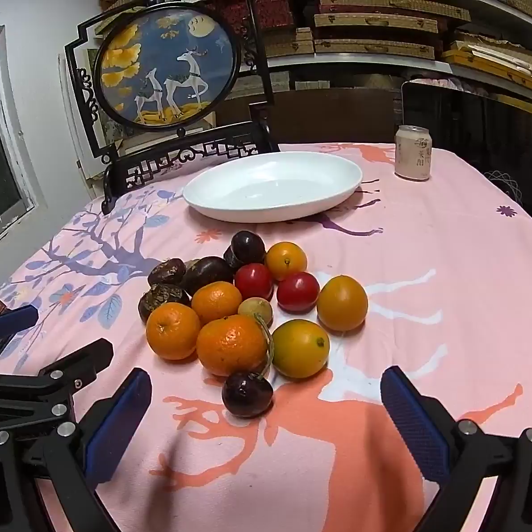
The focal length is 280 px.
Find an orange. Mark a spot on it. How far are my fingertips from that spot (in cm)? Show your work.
Where the fingertips would meet: pixel (270, 367), depth ≈ 12.9 cm
Orange: pixel (173, 325), depth ≈ 17.2 cm
Forward = object depth - fingertip depth = 17.2 - 12.9 = 4.3 cm
Right of the fingertips ≈ -6.3 cm
Down from the fingertips ≈ -1.4 cm
Distance = √(forward² + right² + down²) = √(4.3² + (-6.3)² + (-1.4)²) = 7.8 cm
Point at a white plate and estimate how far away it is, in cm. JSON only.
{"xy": [280, 186], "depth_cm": 39.4}
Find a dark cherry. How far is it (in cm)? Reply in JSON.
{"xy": [248, 394], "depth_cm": 13.7}
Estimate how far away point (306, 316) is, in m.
0.203
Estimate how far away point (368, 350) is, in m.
0.172
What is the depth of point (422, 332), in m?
0.173
